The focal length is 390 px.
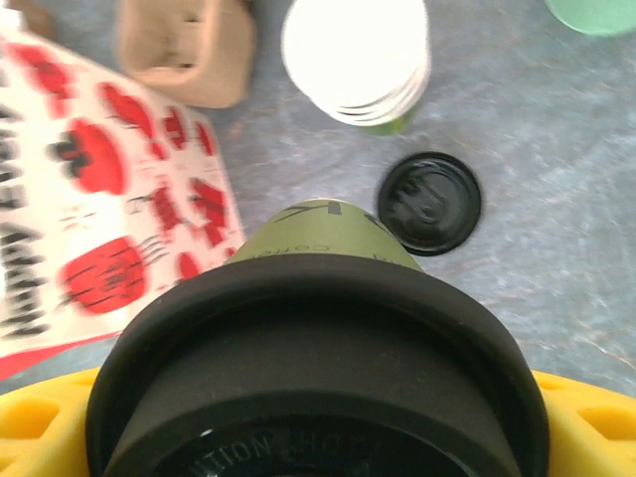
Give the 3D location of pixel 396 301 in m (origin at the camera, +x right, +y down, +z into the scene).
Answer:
(0.012, 0.011, 0.062)

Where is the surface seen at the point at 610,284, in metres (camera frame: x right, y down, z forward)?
(0.258, 0.044, 0.344)

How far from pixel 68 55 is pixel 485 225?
1.225 ft

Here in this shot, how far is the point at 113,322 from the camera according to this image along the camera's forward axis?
262 mm

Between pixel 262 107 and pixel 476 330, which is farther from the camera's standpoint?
pixel 262 107

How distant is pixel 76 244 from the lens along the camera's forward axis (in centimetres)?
24.8

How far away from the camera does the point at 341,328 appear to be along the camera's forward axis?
6.1 cm

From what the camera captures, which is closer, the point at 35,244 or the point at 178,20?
the point at 35,244

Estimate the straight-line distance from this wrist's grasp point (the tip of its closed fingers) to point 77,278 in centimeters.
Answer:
21.7

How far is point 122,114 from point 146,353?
0.998ft

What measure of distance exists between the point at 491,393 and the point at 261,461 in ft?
0.14

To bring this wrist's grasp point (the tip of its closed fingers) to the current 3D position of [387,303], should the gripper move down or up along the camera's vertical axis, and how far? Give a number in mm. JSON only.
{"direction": "up", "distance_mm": 24}

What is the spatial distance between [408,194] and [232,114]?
0.23 meters

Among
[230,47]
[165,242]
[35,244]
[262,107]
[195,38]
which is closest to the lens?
[35,244]

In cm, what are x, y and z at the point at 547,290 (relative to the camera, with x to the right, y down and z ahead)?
(20.9, 5.2, 35.9)

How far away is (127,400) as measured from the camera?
70 mm

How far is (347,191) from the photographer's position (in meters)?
0.41

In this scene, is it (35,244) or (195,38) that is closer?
(35,244)

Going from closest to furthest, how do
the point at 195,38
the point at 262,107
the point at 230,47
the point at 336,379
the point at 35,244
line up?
the point at 336,379, the point at 35,244, the point at 230,47, the point at 195,38, the point at 262,107

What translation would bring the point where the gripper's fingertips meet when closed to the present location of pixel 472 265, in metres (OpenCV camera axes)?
(0.146, -0.005, 0.283)

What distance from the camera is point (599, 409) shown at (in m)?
0.07

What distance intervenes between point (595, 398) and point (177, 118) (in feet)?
1.33

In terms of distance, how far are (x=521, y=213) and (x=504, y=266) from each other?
5.3 cm

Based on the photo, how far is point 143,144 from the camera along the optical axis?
1.077 feet

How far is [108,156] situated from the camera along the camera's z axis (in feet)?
0.94

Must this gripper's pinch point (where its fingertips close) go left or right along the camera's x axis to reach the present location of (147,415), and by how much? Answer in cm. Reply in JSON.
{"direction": "left", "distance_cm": 2.6}

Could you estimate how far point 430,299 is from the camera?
62 millimetres
